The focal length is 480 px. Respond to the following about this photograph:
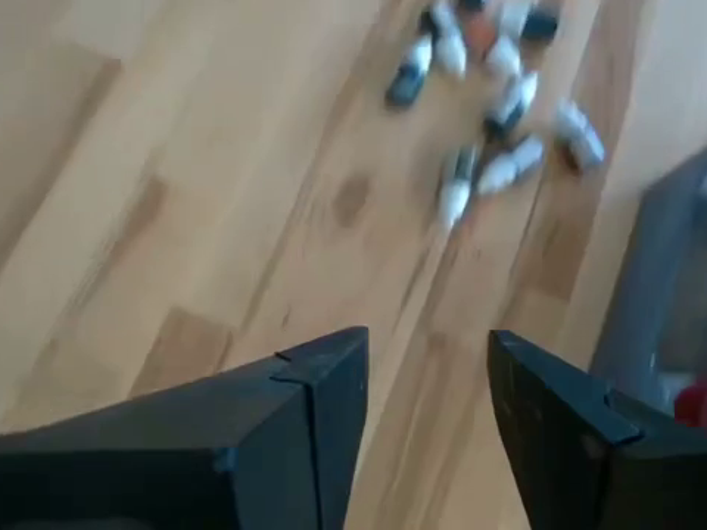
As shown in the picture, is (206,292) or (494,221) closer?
(206,292)

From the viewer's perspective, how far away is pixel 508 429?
0.089 meters

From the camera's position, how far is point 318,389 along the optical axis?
72 mm

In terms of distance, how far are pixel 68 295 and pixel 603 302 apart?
316mm

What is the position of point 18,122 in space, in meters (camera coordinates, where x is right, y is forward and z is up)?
(-0.188, 0.281, 0.080)

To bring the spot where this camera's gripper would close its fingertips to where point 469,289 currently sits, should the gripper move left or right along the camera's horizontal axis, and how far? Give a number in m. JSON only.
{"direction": "right", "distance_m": 0.053}

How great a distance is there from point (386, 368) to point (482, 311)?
0.068 metres

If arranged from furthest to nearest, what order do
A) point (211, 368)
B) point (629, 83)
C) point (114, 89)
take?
point (629, 83) > point (114, 89) > point (211, 368)

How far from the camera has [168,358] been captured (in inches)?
10.53

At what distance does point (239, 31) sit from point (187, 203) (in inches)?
4.52

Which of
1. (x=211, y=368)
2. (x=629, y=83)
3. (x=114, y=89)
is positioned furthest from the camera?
(x=629, y=83)

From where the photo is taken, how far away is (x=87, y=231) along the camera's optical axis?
275 mm

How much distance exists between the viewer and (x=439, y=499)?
0.877 feet

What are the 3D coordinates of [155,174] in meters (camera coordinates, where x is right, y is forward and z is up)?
(-0.113, 0.283, 0.052)

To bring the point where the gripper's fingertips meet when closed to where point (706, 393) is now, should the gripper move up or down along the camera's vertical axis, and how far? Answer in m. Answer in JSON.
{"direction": "down", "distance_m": 0.043}

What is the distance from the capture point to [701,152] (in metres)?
0.311

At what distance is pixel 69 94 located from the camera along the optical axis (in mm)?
286

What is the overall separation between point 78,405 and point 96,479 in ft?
0.861

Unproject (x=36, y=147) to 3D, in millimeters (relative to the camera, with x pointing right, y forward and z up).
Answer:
(-177, 279, 66)

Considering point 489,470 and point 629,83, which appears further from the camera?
point 629,83

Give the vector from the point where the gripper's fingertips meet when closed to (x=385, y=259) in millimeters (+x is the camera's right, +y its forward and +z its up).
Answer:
(1, 179, 22)

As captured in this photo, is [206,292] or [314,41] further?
[314,41]

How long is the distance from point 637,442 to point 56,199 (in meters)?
0.303

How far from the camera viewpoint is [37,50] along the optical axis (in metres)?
0.288

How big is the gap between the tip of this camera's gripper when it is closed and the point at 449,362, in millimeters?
181

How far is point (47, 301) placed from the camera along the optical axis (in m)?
0.267
